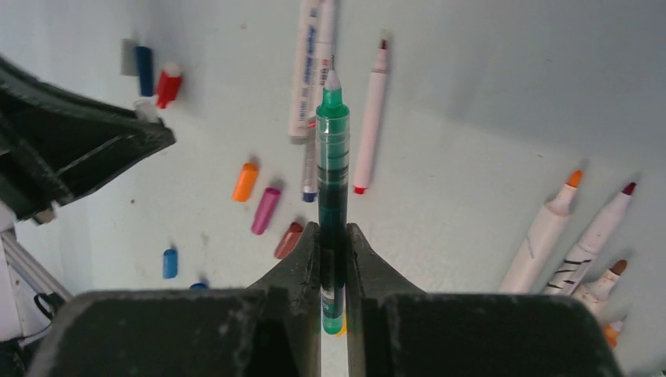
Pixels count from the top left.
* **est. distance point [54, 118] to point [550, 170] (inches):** 10.8
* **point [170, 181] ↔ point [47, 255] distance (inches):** 16.6
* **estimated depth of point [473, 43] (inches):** 6.4
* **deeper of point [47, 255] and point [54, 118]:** point [47, 255]
